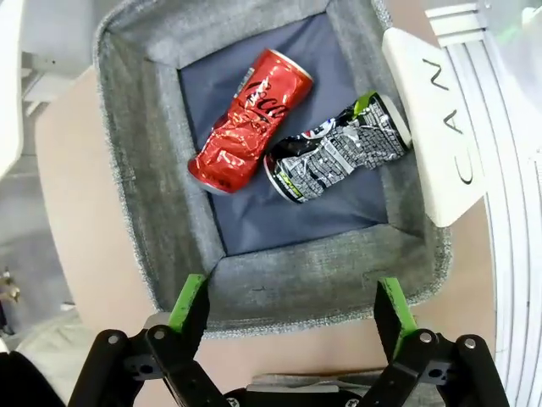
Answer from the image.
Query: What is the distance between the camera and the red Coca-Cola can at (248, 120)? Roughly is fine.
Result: 237 mm
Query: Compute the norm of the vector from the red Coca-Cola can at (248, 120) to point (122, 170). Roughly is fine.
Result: 108 mm
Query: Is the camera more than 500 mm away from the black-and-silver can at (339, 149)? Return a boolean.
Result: False
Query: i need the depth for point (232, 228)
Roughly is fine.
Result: 304 mm
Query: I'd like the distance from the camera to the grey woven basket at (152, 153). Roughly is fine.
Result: 269 mm
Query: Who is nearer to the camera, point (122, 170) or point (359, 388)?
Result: Point (122, 170)
